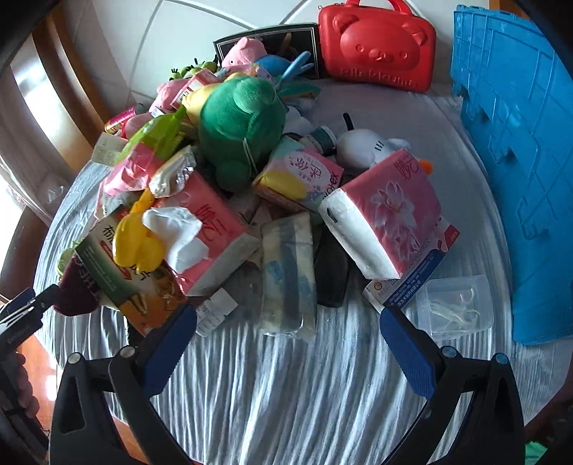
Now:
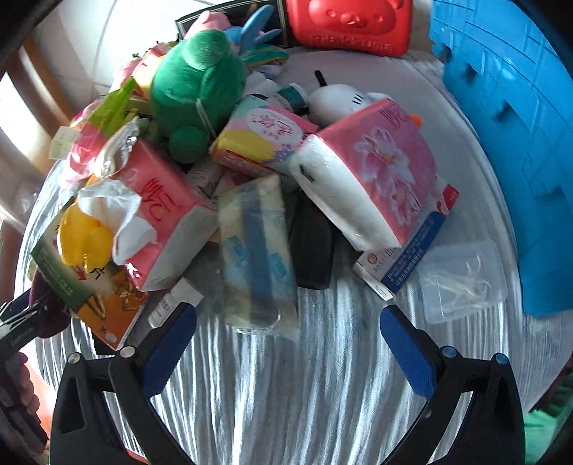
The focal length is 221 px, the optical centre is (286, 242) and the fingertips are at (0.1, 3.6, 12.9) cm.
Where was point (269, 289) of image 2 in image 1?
[297, 303]
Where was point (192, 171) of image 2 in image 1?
[234, 199]
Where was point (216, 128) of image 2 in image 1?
[257, 164]
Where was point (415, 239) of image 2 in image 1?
[415, 272]
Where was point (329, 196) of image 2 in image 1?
[348, 235]
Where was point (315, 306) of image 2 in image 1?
[329, 320]
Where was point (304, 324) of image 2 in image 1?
[319, 334]
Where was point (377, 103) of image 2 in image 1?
[393, 155]
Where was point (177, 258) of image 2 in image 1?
[220, 272]
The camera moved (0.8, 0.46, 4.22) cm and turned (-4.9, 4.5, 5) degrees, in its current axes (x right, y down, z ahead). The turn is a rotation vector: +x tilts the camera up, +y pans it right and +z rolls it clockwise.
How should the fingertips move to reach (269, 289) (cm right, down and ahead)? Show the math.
In image 1: (297, 303)
Lens distortion: small
With the camera's turn undone = (297, 303) rotated by (4.9, -4.5, -5) degrees = (284, 283)
Shift in x = 284 - 269 = 15 px
Pixels from centre = 284 - 286 = -2 px
Depth = (focal length * move right - pixels from centre * move ahead) / shift = (221 * 0.8 - (-2) * 4.22) / 15 = (176.8 - (-8.44)) / 15 = 185.24 / 15 = 12.3 cm
Right of the camera = (x - centre x) * depth / focal length = (269 - 286) * 12.3 / 221 = -0.9 cm
Down from the camera = (y - centre y) * depth / focal length = (289 - 242) * 12.3 / 221 = 2.6 cm
Offset = (right, down, depth) - fingertips = (-0.9, 2.6, 12.3) - (0.1, 3.6, 12.9) = (-1.0, -1.0, -0.6) cm
Is that point where the fingertips would close? maybe
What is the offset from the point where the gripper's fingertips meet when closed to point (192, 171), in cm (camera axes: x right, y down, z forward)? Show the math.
In image 1: (234, 199)
Lens distortion: too large to triangulate
Estimated depth ≈ 19.6 cm
Right of the camera ≈ -9.3 cm
Down from the camera ≈ -7.0 cm
Offset = (right, down, depth) - fingertips = (-9.3, -7.0, 19.6) - (0.1, 3.6, 12.9) = (-9.4, -10.6, 6.7) cm
Is that point where the fingertips would close? no
